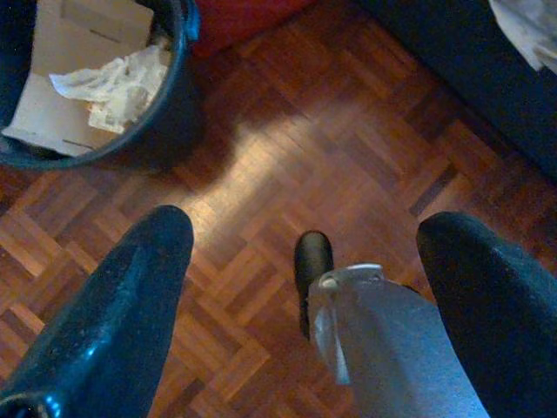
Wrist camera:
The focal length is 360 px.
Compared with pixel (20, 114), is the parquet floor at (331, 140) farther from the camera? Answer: yes
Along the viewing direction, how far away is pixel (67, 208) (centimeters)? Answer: about 65.7 centimeters
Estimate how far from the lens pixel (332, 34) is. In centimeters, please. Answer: about 66.1 centimeters
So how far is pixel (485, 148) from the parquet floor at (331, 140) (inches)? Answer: about 11.3 inches
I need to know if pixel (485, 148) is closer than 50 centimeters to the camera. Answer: no
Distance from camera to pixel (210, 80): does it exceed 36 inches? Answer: no
